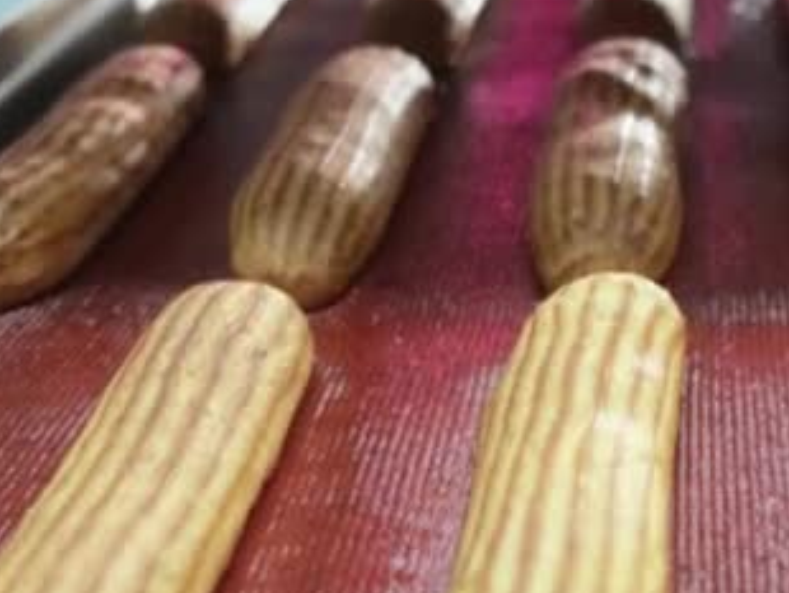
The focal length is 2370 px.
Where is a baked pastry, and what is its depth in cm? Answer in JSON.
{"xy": [332, 174], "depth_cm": 57.7}
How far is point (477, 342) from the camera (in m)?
0.543
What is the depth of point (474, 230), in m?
0.593
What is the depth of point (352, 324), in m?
0.552
